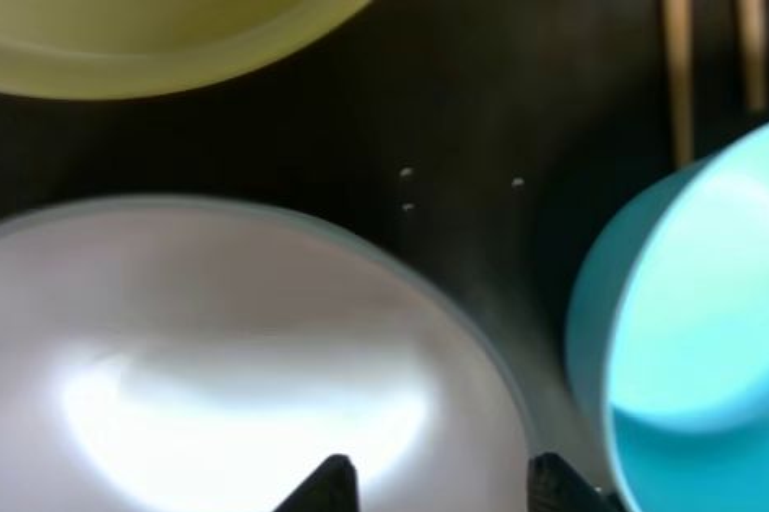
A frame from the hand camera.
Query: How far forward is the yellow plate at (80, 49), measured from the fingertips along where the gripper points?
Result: 2.4 in.
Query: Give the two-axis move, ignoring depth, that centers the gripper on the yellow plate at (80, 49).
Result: Left 3.2 in, up 2.7 in.
